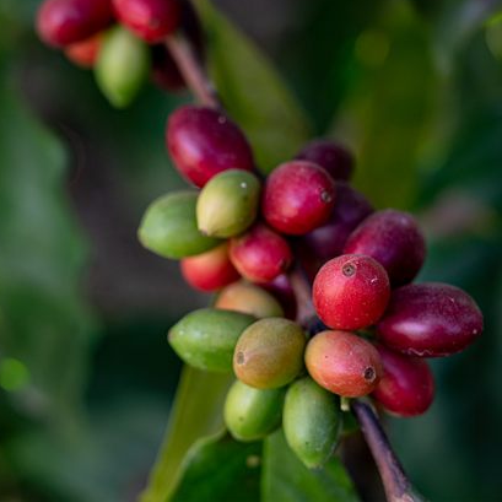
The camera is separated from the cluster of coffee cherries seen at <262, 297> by 151 mm.
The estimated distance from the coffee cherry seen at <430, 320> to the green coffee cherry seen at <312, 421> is 24 mm.
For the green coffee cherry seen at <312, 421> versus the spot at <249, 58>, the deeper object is the spot at <249, 58>.
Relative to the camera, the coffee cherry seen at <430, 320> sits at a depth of 138 mm.
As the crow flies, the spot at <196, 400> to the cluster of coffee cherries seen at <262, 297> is 34 mm.
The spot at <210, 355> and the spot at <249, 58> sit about 93 mm from each other.
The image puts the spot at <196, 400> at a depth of 175 mm.
